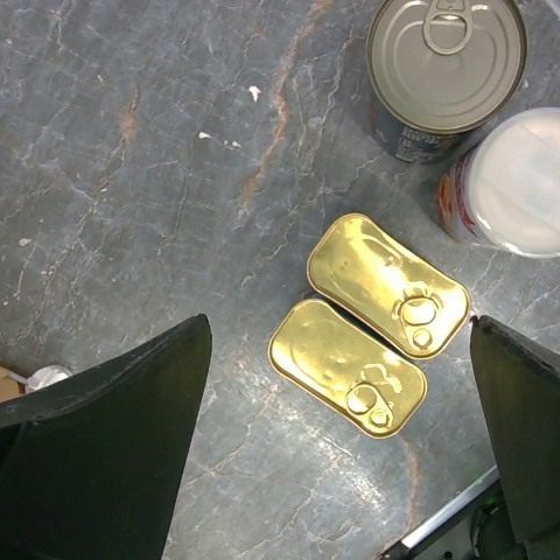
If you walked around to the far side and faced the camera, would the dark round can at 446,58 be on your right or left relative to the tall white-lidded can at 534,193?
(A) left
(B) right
B
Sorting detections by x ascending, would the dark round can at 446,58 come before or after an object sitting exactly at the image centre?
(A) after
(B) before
A
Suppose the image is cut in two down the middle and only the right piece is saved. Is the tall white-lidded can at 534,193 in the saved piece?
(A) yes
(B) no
A
